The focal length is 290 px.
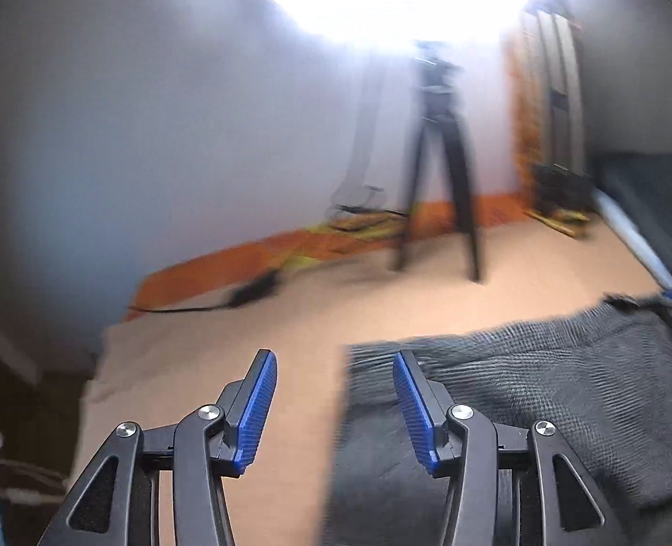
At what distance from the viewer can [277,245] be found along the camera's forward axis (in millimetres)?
386

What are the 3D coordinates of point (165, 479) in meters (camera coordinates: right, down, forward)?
(-0.154, 0.185, 0.180)

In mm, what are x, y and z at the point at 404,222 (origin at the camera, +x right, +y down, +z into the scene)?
(65, -48, 274)

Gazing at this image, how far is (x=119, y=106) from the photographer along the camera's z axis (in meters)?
0.24

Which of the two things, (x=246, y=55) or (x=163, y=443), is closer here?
(x=163, y=443)

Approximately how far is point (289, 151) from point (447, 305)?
242 mm

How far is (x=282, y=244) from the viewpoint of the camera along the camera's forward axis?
1.259 feet

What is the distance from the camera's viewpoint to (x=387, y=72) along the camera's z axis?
0.26 meters

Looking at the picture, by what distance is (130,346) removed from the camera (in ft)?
1.03

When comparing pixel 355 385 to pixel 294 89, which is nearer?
pixel 355 385

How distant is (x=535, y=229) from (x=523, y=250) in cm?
5.1

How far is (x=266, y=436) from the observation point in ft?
0.67

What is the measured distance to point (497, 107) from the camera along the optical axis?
272mm

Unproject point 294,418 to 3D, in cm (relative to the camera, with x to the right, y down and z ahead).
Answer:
(-3.3, 11.6, 21.3)

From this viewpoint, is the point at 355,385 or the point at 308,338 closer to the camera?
the point at 355,385

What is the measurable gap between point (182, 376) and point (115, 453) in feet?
0.80

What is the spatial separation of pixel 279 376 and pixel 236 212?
228 millimetres

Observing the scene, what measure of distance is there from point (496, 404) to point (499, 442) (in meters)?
0.13

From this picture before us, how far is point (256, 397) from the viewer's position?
0.269 feet

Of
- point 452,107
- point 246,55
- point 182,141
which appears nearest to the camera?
point 452,107

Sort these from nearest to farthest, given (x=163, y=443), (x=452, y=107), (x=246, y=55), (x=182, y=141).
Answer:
1. (x=163, y=443)
2. (x=452, y=107)
3. (x=246, y=55)
4. (x=182, y=141)

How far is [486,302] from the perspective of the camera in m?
0.25

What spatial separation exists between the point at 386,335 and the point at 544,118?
309mm
